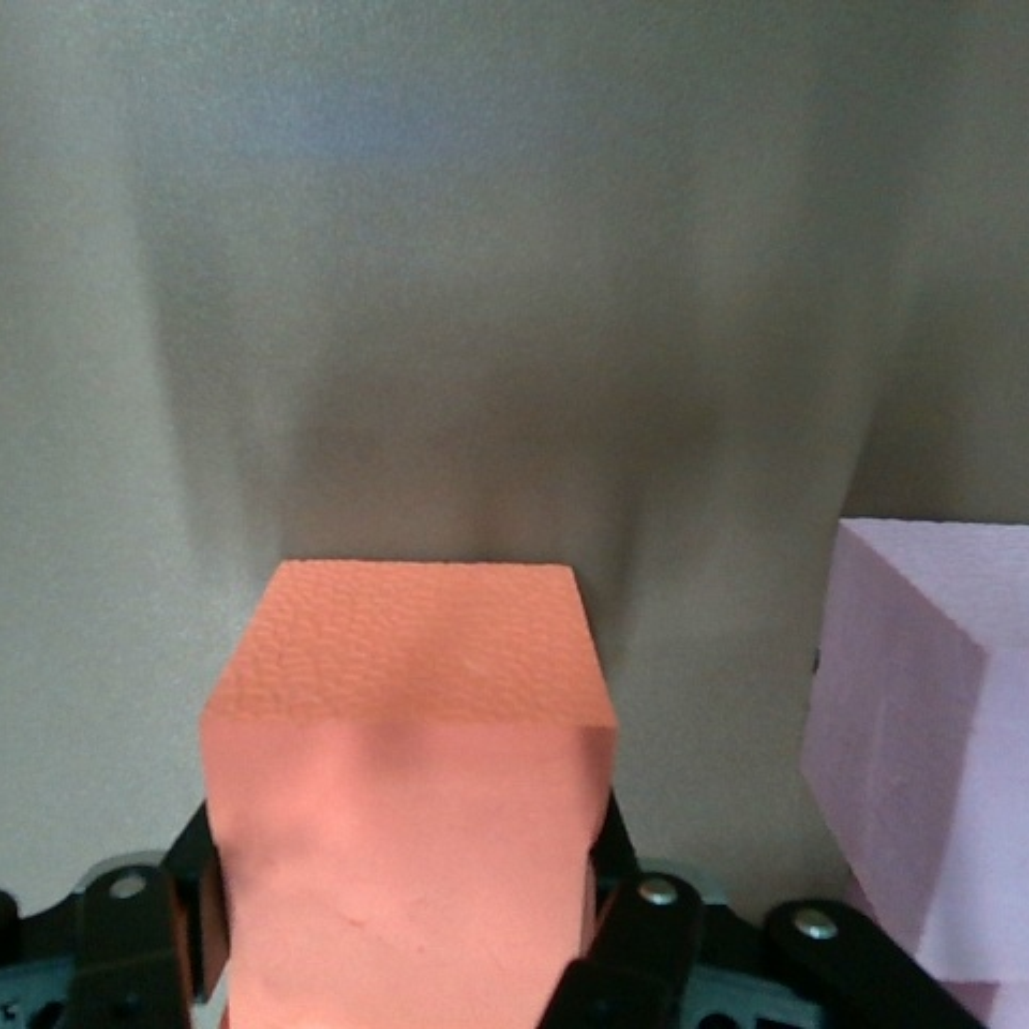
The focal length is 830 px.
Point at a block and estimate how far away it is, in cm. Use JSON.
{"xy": [406, 727], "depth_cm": 11.5}
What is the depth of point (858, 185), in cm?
15.1
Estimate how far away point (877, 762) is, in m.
0.15
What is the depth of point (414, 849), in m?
0.12
